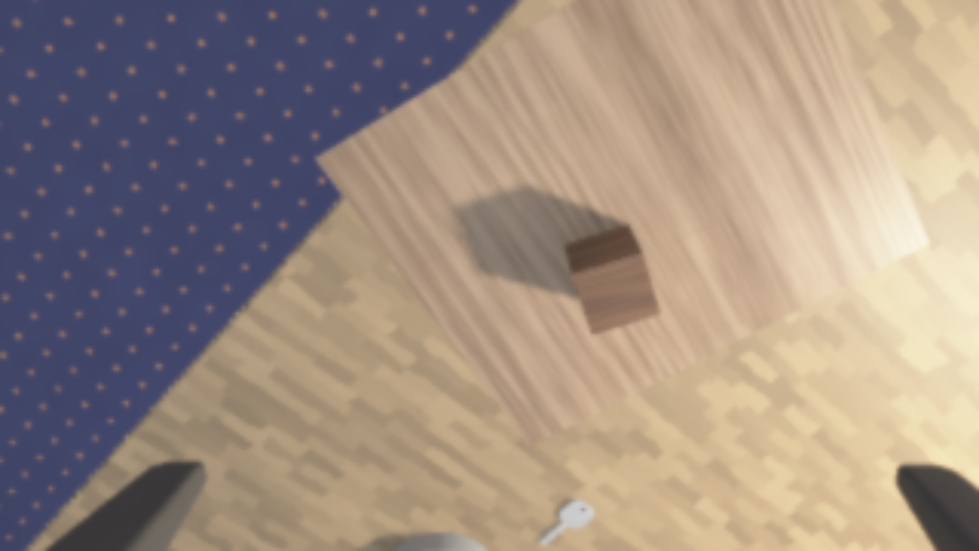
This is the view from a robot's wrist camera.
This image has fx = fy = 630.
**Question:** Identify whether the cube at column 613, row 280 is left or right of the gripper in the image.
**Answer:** right

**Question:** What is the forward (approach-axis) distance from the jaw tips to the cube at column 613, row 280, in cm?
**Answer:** 29.0 cm

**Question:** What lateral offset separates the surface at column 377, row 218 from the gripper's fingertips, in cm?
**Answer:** 11.2 cm to the left

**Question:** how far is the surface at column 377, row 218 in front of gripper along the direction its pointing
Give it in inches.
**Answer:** 12.9 in

